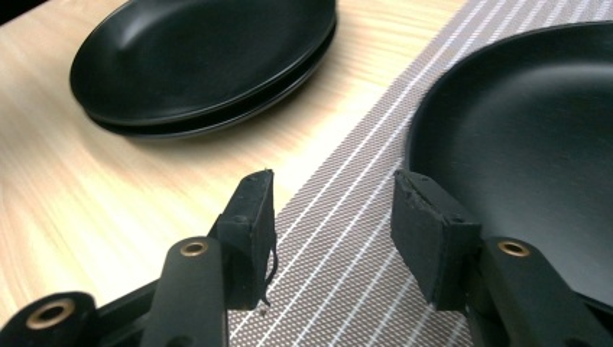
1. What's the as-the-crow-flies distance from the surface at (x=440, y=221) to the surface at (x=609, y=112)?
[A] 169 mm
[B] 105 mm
[A]
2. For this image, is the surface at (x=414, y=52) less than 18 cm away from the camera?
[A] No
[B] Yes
[A]
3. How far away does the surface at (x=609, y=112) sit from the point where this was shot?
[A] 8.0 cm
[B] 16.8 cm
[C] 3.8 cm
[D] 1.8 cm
[B]
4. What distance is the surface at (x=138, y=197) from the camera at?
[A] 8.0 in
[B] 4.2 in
[A]
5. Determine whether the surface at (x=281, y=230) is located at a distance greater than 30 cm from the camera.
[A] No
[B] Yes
[A]
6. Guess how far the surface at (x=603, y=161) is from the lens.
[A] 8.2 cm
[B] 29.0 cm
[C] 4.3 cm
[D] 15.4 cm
[D]
